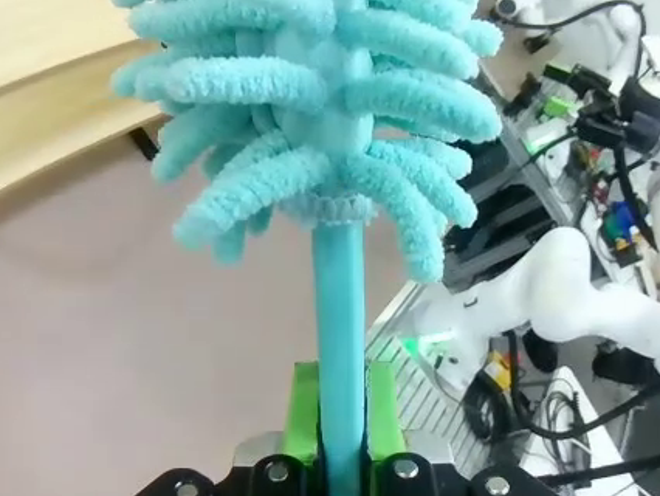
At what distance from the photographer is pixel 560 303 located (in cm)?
95.9

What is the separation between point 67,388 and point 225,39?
61.3 centimetres

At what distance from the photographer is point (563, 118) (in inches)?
80.27

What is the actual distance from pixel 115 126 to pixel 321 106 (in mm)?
555

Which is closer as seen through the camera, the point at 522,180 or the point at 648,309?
the point at 648,309

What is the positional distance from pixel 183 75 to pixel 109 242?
0.672 meters

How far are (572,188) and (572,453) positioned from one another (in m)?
1.225

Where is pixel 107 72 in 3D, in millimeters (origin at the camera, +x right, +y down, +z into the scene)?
(-259, -205, 601)

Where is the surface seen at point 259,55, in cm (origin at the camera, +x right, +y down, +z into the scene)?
(-1.2, -3.3, 9.2)

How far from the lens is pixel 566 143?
2.082 m

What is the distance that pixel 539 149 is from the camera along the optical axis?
6.484ft

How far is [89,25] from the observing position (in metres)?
0.388

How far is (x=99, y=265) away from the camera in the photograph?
67.8cm

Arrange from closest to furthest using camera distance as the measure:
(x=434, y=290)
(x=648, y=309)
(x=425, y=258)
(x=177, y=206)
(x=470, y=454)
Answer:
1. (x=425, y=258)
2. (x=177, y=206)
3. (x=648, y=309)
4. (x=470, y=454)
5. (x=434, y=290)

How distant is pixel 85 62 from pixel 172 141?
34.3 cm

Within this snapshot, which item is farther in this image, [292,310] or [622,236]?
[622,236]

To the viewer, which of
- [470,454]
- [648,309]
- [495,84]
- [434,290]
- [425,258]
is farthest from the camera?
[495,84]

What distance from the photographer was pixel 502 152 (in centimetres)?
219.1

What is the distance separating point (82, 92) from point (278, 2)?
0.574m

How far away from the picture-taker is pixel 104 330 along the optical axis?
65.2cm

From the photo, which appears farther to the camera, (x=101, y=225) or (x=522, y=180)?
(x=522, y=180)

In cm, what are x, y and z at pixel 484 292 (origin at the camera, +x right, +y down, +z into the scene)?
(31.4, 9.0, 111.7)

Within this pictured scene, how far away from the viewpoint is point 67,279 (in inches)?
25.30
